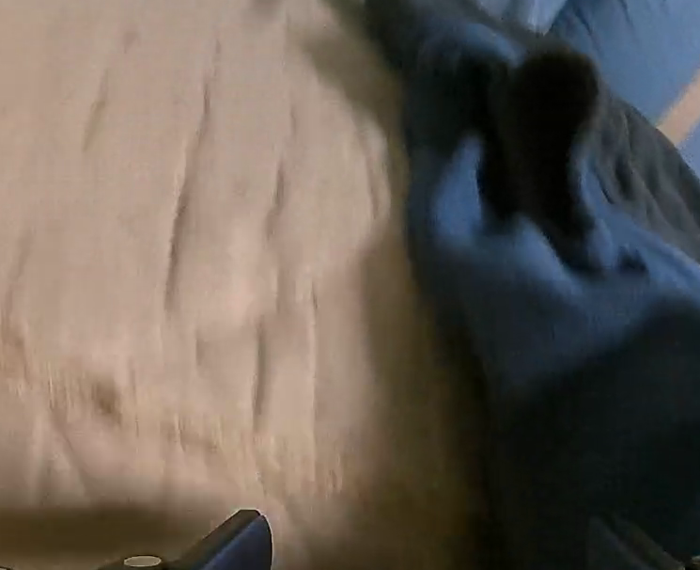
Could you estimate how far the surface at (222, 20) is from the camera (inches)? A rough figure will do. 11
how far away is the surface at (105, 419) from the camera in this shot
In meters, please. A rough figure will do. 0.14
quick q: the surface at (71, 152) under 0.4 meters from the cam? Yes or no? Yes.
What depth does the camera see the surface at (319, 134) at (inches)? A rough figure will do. 11
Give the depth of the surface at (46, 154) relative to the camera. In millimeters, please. 165
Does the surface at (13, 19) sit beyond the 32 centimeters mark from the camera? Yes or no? No.
